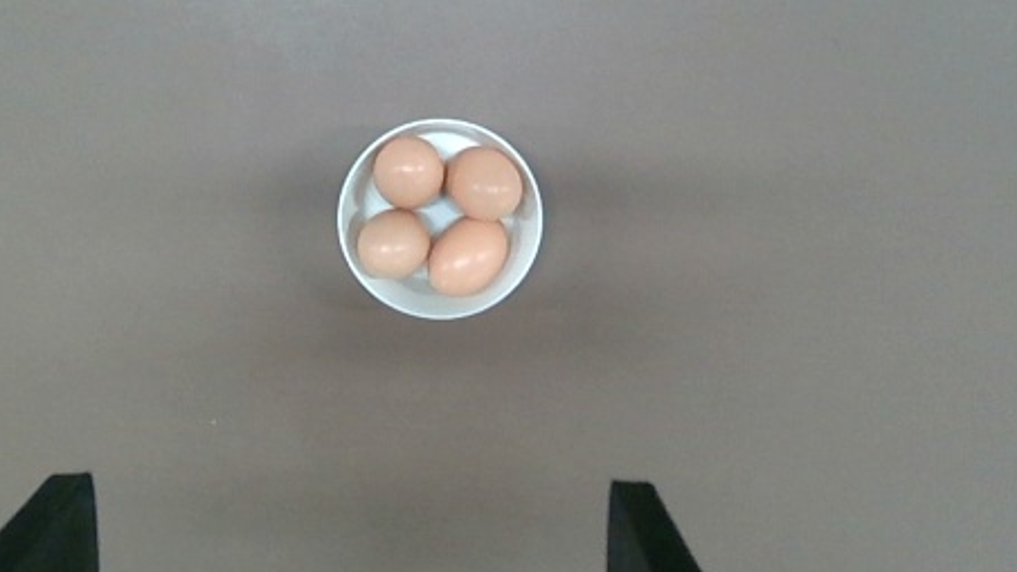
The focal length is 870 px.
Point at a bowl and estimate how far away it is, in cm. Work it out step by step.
Pixel: (408, 296)
Edge pixels: (338, 219), (541, 219)
Apparent size = 541 − 338 = 203 px
Real size ≈ 12.1 cm
Depth = focal length × real size ÷ apparent size = 870 × 12.1 ÷ 203 = 51.9 cm
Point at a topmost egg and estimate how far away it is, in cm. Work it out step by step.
Pixel: (408, 167)
Edge pixels: (408, 136), (408, 208)
Apparent size = 208 − 136 = 72 px
Real size ≈ 4.2 cm
Depth = focal length × real size ÷ apparent size = 870 × 4.2 ÷ 72 = 50.8 cm
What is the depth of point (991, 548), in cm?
59.5
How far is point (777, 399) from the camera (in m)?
0.578
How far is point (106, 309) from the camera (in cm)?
57.1
